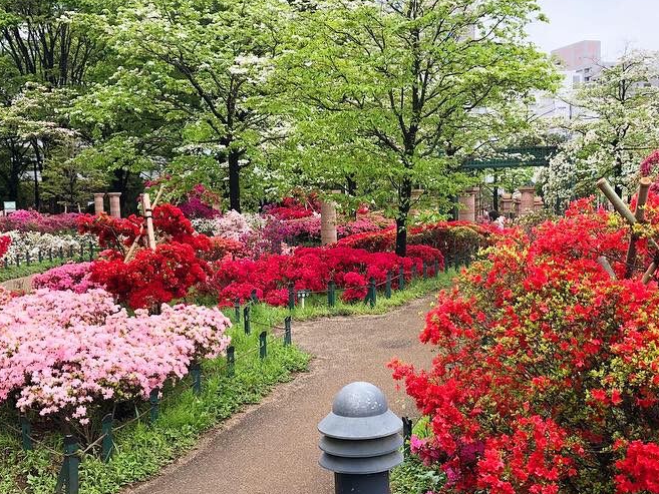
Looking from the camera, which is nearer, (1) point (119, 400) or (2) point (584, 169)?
(1) point (119, 400)

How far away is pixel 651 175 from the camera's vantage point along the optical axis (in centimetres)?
1149

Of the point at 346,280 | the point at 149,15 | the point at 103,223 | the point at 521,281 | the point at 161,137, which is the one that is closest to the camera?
the point at 521,281

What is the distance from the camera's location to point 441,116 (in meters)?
14.5

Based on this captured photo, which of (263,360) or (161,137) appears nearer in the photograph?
(263,360)

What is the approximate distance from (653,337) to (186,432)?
4.93m

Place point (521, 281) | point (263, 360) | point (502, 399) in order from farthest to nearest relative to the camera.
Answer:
point (263, 360) > point (521, 281) > point (502, 399)

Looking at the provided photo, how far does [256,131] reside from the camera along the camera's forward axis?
62.3ft

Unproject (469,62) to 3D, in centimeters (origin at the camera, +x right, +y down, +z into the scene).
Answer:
(272, -354, 1325)

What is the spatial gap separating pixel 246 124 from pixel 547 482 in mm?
17359

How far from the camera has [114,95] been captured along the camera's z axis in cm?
1888

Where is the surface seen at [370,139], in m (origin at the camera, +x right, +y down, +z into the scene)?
(0.87, -2.19, 14.28)

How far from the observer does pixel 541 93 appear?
48.6 feet

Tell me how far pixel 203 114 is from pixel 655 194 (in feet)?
54.6

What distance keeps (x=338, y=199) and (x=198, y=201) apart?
10.4 meters

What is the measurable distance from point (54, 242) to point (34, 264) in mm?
1190

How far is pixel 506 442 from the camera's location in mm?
3309

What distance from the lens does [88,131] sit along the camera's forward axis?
85.5 ft

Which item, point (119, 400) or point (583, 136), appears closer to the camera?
point (119, 400)

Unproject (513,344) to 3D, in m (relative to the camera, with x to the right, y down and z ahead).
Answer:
(0.98, 0.52, 3.56)

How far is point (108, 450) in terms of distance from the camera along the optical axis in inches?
245

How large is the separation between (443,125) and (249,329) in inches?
271

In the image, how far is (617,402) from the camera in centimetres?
296
